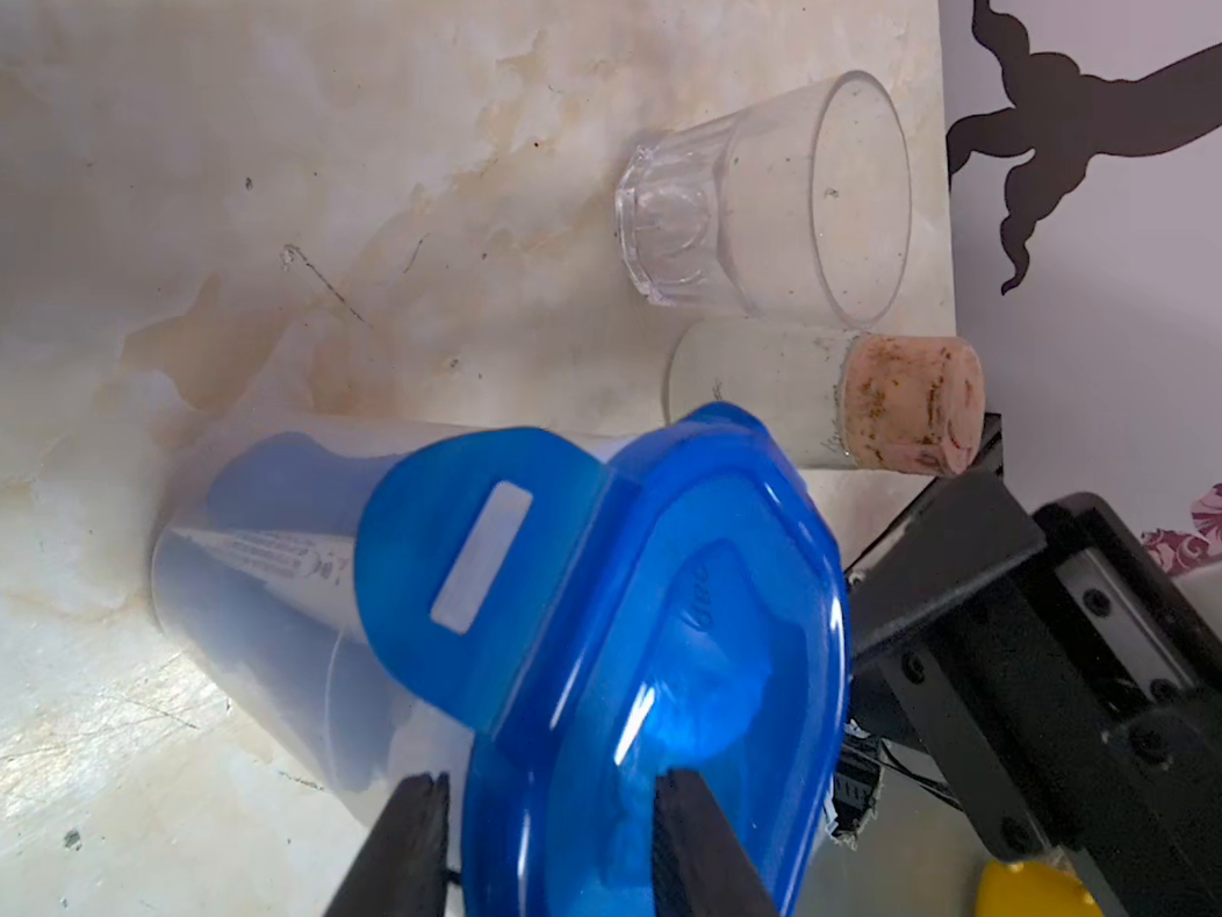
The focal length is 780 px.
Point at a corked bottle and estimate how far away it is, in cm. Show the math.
Pixel: (856, 396)
Opposite edges: (667, 384), (983, 411)
Size in the image = sqrt((983 - 667)^2 + (411 - 384)^2) = 317 px
True size ≈ 12.1 cm
Distance from the camera = focal length * true size / size in the image = 780 * 12.1 / 317 = 29.8 cm
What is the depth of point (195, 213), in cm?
20.2
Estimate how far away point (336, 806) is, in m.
0.24
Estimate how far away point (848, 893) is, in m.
0.49
